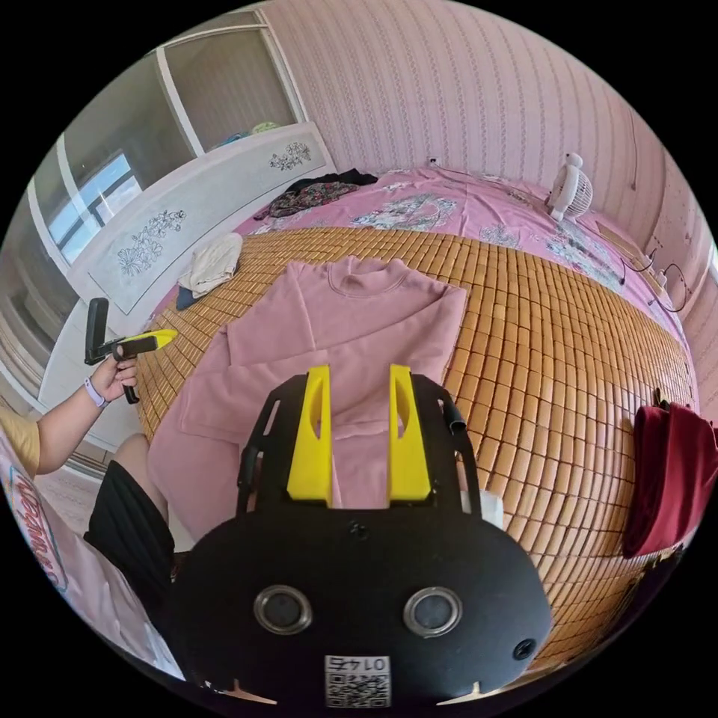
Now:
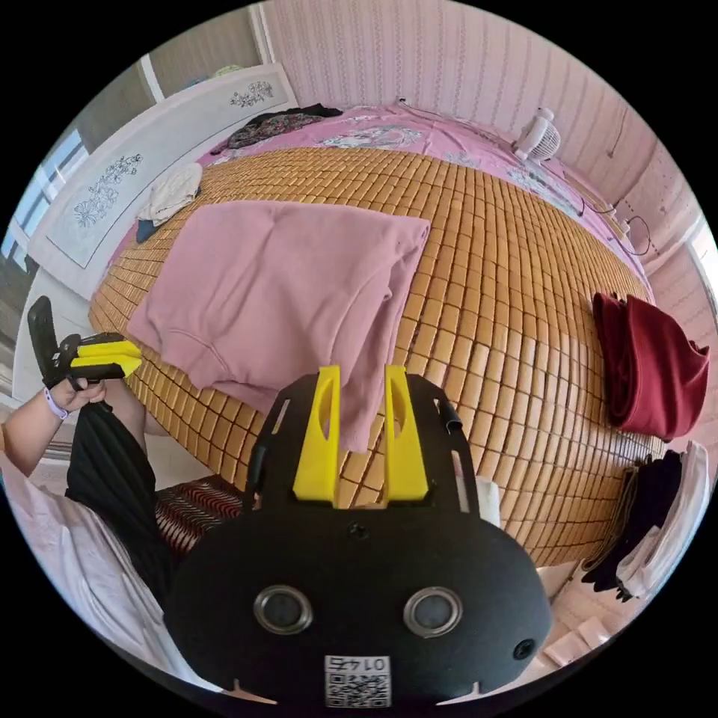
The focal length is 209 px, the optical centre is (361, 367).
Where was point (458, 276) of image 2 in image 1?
[496, 428]
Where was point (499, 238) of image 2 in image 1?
[545, 361]
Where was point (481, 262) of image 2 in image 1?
[523, 403]
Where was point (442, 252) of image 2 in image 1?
[481, 394]
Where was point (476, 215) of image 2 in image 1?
[521, 329]
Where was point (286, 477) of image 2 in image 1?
on the gripper
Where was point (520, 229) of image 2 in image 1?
[568, 337]
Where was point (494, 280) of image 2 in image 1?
[535, 426]
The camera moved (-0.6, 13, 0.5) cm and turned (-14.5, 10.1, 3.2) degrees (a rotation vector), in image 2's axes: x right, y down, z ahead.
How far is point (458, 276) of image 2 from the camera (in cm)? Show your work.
Match in image 1: (496, 428)
Lens distortion: too large to triangulate
Estimated depth ≈ 25.4 cm
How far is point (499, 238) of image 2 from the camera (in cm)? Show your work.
Match in image 1: (545, 361)
Lens distortion: too large to triangulate
Estimated depth ≈ 27.5 cm
